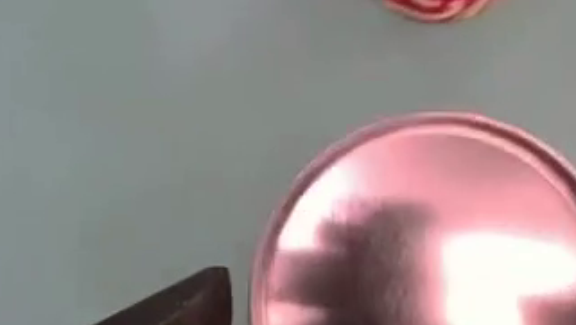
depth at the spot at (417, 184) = 0.10 meters
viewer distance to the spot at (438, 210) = 0.10 meters
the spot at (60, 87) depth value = 0.22 meters
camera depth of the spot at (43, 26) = 0.23 meters
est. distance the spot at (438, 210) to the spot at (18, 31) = 0.18 meters
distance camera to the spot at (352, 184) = 0.11 meters
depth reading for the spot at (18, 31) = 0.23 meters
